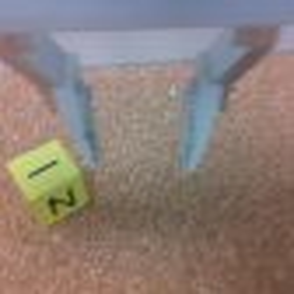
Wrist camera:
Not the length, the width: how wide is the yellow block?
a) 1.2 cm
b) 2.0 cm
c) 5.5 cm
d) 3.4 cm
d
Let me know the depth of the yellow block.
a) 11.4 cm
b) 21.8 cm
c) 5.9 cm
b
